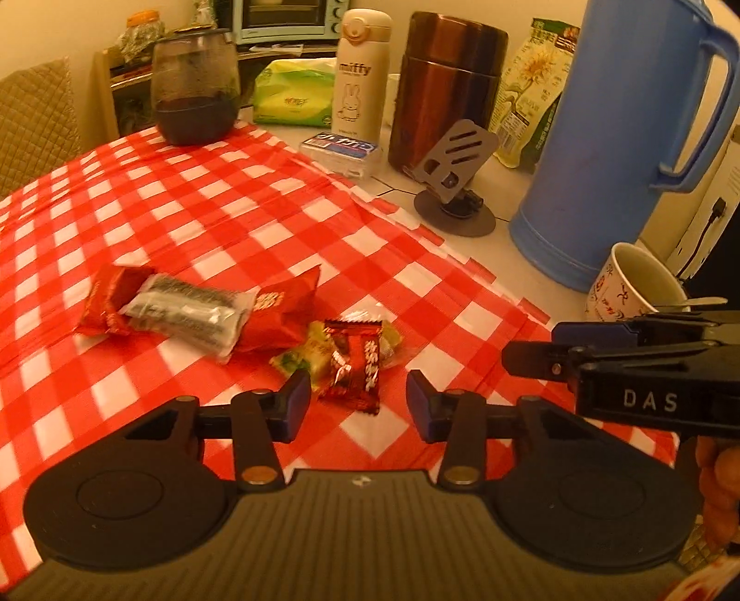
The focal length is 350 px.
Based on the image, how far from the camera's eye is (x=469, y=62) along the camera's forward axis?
28.0 centimetres

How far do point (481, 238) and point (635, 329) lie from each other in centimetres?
18.8

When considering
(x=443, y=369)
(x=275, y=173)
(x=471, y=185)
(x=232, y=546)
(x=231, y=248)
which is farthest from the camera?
(x=471, y=185)

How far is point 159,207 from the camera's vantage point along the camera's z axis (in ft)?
0.966

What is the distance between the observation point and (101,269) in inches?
7.55

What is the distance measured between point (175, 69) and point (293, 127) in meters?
0.204

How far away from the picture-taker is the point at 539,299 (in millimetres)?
265

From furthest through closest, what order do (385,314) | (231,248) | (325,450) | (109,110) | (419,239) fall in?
(109,110), (419,239), (231,248), (385,314), (325,450)

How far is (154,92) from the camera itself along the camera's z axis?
0.341 metres

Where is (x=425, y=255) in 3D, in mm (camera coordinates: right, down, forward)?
(54, -30, 280)

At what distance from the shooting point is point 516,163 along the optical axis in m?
0.441

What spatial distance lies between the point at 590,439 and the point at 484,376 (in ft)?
0.474

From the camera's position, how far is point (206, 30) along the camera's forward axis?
1.041 ft

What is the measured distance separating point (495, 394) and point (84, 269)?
333 millimetres

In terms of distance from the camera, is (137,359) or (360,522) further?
(137,359)

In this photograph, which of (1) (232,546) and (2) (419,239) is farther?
(2) (419,239)

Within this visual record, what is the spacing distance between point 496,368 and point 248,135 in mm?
421

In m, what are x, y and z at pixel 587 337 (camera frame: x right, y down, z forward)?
(0.136, 0.027, 0.174)

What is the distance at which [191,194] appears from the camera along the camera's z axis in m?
0.314

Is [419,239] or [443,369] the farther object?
[419,239]

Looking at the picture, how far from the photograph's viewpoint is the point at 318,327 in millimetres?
203

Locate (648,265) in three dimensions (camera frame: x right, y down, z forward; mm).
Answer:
(249, -23, 220)

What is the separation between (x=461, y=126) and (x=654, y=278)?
0.751 ft
